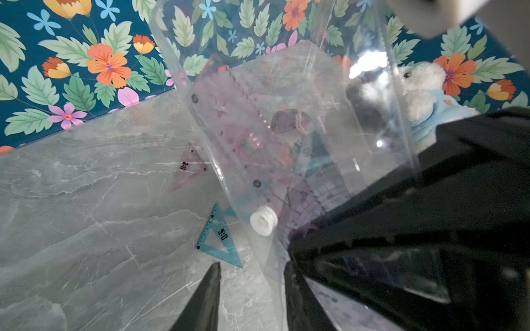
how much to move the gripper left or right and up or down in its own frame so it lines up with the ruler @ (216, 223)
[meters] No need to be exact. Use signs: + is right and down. -0.07, 0.13
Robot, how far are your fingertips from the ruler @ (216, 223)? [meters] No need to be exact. 0.23
